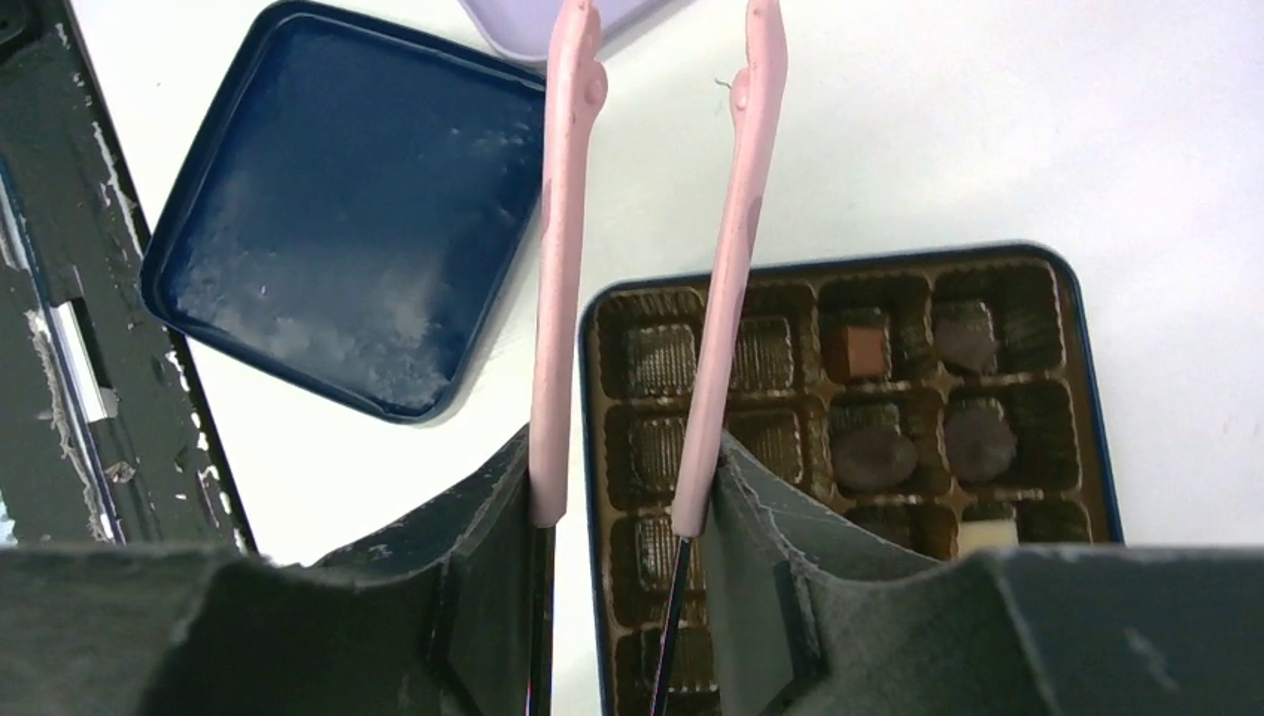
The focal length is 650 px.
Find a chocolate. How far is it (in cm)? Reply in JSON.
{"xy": [981, 443], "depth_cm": 25.9}
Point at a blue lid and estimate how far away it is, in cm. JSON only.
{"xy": [340, 231], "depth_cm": 33.0}
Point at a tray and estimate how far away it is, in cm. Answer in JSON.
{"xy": [1006, 287], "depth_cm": 24.7}
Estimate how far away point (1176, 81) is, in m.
0.289
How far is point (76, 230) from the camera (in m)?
0.351
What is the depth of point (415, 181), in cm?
32.8
